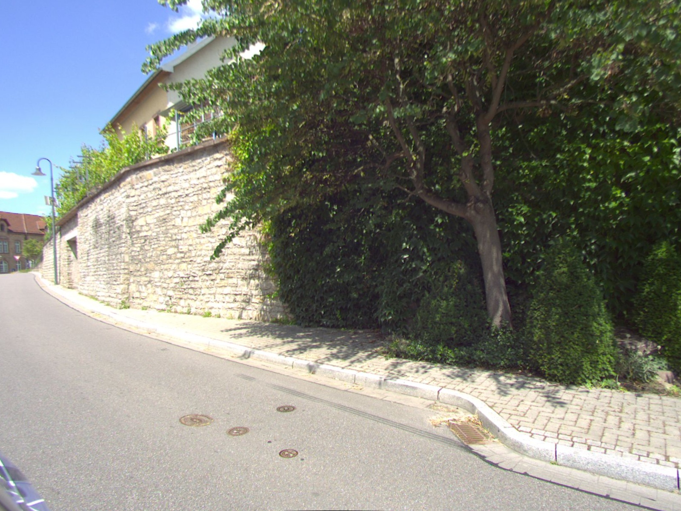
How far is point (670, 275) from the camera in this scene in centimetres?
503

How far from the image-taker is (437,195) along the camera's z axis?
5903mm

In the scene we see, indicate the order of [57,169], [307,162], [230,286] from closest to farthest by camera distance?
[307,162]
[230,286]
[57,169]

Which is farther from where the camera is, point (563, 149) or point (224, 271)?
point (224, 271)

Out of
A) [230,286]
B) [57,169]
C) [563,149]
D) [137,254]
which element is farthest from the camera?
[57,169]

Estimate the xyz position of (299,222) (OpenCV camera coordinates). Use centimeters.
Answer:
(-80, -63, 818)

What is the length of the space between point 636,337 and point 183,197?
9741 millimetres

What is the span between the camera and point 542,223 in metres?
6.35

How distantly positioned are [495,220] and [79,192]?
71.5ft

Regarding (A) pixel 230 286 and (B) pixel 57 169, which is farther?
(B) pixel 57 169

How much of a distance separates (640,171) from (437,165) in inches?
107

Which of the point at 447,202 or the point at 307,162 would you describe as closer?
the point at 447,202

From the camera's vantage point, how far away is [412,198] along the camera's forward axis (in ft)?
21.8

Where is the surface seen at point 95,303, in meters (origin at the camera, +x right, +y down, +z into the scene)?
(-8.42, 1.62, 14.53)

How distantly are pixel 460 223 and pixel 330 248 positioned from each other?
2.59 meters

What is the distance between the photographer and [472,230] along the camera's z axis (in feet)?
20.9

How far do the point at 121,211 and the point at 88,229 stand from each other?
16.7 feet

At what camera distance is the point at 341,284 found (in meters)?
7.87

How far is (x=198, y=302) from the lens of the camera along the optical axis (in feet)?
34.0

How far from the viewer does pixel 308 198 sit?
6581 millimetres

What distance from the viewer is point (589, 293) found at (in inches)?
180

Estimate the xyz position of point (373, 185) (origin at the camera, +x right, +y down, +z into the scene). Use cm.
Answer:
(48, -101, 631)

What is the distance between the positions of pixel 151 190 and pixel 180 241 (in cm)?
188
